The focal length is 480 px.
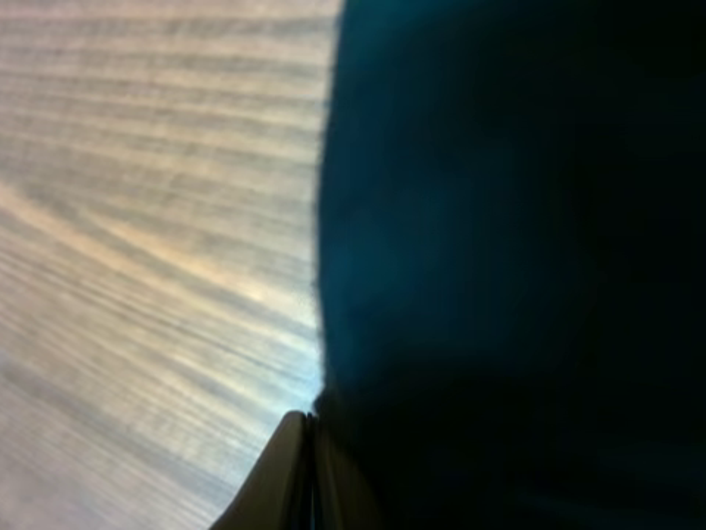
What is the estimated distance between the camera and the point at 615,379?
0.307 feet

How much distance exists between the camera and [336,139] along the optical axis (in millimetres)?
107

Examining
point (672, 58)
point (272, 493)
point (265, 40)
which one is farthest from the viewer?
point (265, 40)

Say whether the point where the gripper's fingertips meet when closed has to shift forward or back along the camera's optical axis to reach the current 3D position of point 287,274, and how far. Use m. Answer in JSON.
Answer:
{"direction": "forward", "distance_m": 0.029}

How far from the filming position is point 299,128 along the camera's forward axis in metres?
0.112

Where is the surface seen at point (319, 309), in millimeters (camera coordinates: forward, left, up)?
(122, 9, -12)

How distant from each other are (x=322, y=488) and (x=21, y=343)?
15.9 centimetres

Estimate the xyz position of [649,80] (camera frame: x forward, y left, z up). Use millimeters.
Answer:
(83, -49, 31)

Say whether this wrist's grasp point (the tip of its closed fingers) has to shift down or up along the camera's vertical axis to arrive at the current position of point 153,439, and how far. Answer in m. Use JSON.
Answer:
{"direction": "down", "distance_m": 0.025}

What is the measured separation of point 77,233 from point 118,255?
0.018 m

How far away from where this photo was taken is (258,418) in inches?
5.45

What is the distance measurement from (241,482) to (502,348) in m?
0.096

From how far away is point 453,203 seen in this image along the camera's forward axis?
96mm

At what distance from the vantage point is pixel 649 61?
0.083m

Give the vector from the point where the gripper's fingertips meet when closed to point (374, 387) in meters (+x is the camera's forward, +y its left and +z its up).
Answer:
(0.011, -0.013, 0.007)

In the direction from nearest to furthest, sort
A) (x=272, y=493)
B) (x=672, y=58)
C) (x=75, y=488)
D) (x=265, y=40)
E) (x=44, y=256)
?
(x=272, y=493)
(x=672, y=58)
(x=265, y=40)
(x=44, y=256)
(x=75, y=488)

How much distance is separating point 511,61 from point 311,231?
0.186 feet

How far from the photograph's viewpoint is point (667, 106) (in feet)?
0.272

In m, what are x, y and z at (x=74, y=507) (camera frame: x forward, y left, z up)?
(0.183, 0.113, -0.098)

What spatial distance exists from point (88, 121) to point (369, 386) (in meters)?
0.109

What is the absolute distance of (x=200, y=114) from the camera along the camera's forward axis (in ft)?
0.393

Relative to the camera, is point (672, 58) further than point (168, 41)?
No

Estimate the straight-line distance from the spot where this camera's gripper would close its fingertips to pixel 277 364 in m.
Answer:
0.039

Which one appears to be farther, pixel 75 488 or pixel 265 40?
pixel 75 488

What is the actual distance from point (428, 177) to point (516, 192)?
0.66 inches

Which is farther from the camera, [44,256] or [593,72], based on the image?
[44,256]

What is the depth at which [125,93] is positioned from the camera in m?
0.126
